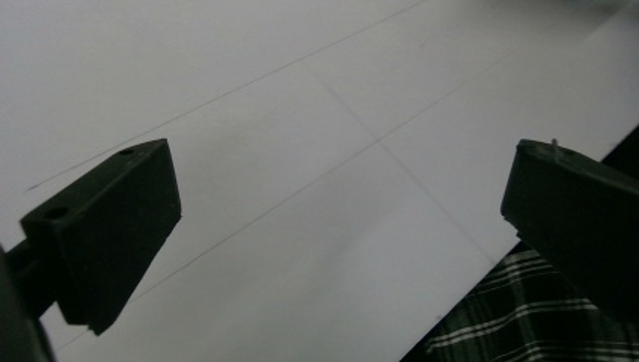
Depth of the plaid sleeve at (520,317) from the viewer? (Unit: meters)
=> Maybe 0.230 meters.
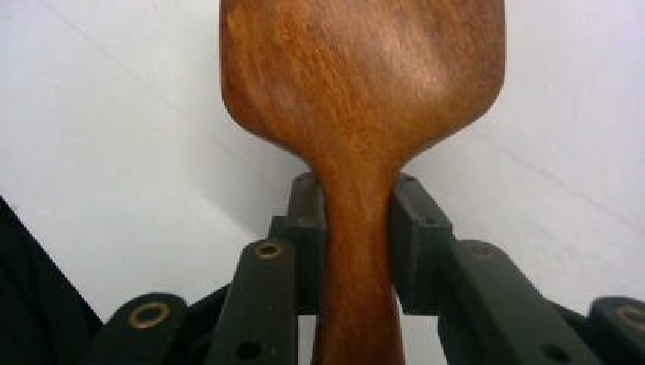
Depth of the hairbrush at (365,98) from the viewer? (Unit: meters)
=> Maybe 0.082 meters.
